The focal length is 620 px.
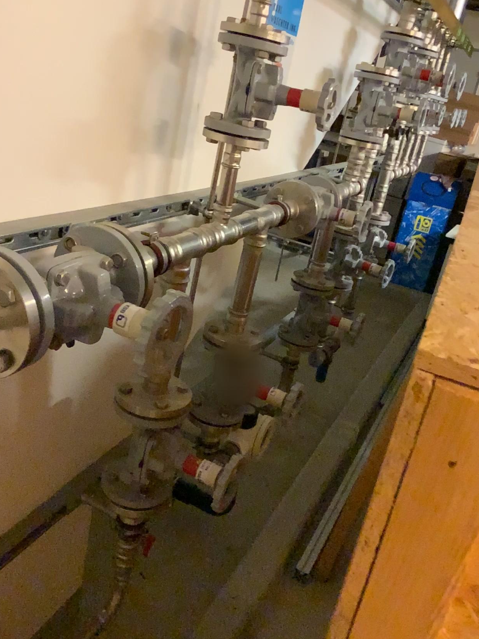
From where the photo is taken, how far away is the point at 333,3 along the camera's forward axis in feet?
6.86

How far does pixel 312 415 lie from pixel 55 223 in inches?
86.8

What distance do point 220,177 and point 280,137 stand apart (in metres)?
0.65

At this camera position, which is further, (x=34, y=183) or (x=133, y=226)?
(x=133, y=226)

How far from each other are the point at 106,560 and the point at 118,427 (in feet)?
1.10

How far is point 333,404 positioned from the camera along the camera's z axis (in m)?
3.13

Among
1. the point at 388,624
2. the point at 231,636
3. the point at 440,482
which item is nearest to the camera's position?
the point at 440,482

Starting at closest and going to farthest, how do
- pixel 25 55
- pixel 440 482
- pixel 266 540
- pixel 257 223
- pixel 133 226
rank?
pixel 440 482 → pixel 25 55 → pixel 133 226 → pixel 257 223 → pixel 266 540

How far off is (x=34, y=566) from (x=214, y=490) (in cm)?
50

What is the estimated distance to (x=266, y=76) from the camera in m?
1.19

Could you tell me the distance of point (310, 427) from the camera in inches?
118

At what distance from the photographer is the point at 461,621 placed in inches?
18.7

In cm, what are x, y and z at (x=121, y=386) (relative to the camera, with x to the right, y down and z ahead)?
(-27, 16, 145)

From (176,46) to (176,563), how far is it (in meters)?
1.60

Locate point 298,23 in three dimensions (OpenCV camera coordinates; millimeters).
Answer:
(181, -909, 1872)

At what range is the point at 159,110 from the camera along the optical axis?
1.33 m

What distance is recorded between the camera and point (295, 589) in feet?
6.88

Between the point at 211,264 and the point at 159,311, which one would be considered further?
the point at 211,264

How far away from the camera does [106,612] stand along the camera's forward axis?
157 centimetres

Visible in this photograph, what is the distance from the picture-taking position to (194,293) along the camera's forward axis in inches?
66.7

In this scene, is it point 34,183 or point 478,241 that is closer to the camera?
point 478,241

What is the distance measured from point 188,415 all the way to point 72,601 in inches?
23.1

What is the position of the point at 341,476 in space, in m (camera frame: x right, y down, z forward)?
(0.41, 0.63, 2.51)
